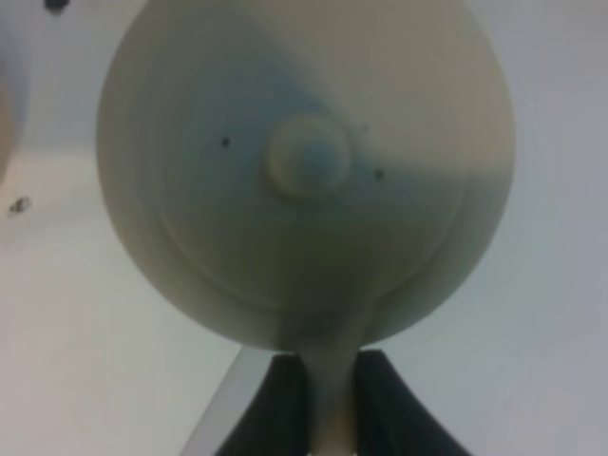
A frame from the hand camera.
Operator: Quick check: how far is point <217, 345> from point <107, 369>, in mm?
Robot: roughly 100 mm
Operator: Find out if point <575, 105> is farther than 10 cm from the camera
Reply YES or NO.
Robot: YES
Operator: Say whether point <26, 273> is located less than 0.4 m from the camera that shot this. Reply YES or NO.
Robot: YES
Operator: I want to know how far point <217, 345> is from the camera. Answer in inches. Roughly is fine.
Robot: Close to 16 in.
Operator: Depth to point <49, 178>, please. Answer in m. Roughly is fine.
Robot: Approximately 0.20 m.
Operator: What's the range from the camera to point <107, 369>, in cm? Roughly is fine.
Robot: Depth: 33 cm.
